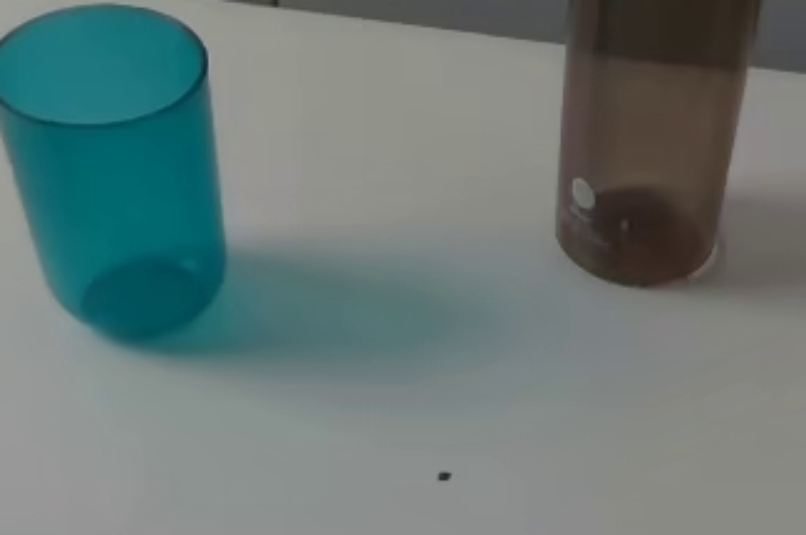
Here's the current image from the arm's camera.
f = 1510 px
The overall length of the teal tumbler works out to 11.5 cm.
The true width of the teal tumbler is 6.5 cm.
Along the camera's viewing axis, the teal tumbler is 54.6 cm out.
